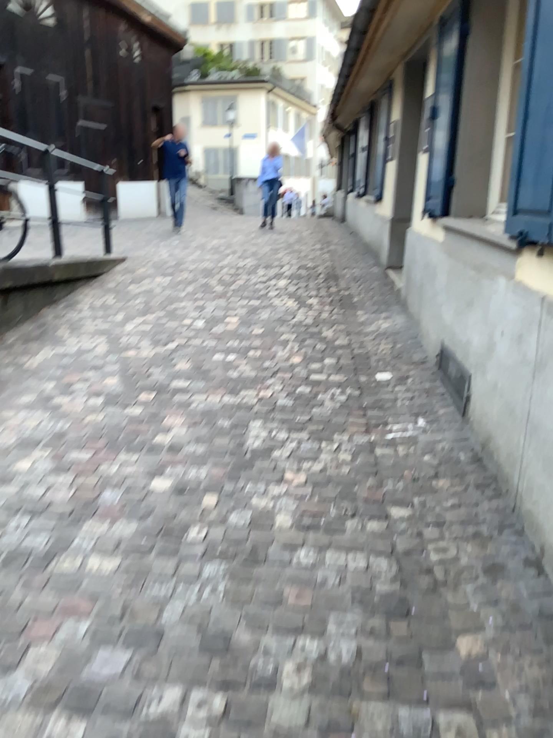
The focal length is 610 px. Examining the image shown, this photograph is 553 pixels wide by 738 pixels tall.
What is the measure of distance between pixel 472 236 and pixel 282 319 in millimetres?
1914

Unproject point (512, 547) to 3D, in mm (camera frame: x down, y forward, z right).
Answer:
(651, 2125, 828)

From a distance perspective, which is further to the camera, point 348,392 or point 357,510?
point 348,392

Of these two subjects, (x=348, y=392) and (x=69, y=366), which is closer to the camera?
(x=348, y=392)

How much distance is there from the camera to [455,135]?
3.57m

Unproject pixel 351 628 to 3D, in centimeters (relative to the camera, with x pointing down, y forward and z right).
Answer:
(80, 182, 23)

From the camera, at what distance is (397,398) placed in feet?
11.1

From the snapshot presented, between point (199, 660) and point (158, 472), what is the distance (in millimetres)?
1041

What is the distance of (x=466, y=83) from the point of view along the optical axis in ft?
11.4

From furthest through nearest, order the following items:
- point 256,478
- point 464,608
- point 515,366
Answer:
1. point 256,478
2. point 515,366
3. point 464,608

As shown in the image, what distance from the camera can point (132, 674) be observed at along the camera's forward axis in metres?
1.64

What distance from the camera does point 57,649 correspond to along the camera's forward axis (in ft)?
5.65

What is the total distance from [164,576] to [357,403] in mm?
1629

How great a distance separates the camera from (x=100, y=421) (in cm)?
308

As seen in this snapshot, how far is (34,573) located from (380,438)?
1.64m

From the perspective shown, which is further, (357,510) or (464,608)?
(357,510)

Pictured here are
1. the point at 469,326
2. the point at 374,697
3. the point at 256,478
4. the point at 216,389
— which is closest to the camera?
the point at 374,697

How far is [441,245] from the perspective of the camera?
12.2ft

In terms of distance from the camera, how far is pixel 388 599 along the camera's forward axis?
6.34 feet

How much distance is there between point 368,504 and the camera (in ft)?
7.97

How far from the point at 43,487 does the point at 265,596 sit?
1.11 meters

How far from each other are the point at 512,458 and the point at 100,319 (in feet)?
10.9

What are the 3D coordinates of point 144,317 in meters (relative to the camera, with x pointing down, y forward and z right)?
(-0.35, 4.81, -1.04)
